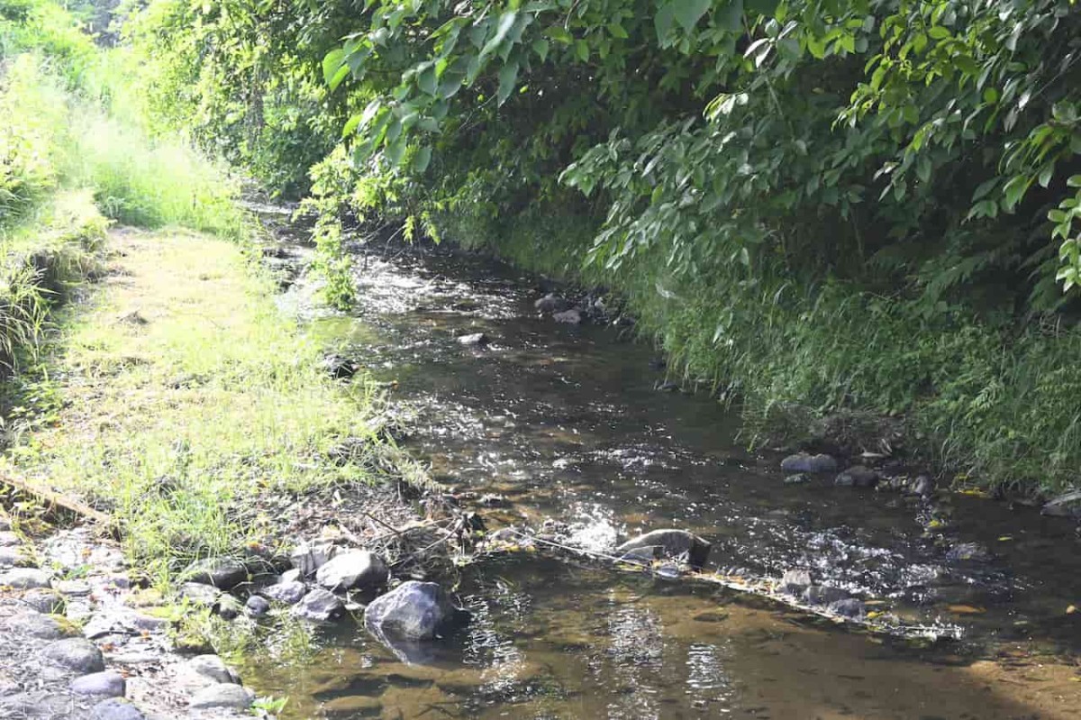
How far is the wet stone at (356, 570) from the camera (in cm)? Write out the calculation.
Endpoints: (315, 576), (387, 567)
Actual size ≈ 31.6 cm
Size in the image = √((387 - 315)² + (576 - 567)²) = 73 px
Focal length ≈ 1060 px
Depth = focal length × actual size / size in the image = 1060 × 31.6 / 73 = 458.8 cm
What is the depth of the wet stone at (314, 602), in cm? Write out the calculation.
Endpoints: (291, 608), (344, 608)
Actual size ≈ 21.7 cm
Size in the image = 344 - 291 = 53 px
Depth = focal length × actual size / size in the image = 1060 × 21.7 / 53 = 434.0 cm
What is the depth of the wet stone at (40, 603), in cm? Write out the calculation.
Endpoints: (21, 599), (65, 603)
Actual size ≈ 15.4 cm
Size in the image = √((65 - 21)² + (603 - 599)²) = 44 px
Depth = focal length × actual size / size in the image = 1060 × 15.4 / 44 = 371.0 cm
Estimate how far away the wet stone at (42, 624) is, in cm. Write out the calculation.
Endpoints: (5, 620), (70, 631)
Actual size ≈ 20.8 cm
Size in the image = √((70 - 5)² + (631 - 620)²) = 66 px
Depth = focal length × actual size / size in the image = 1060 × 20.8 / 66 = 334.1 cm
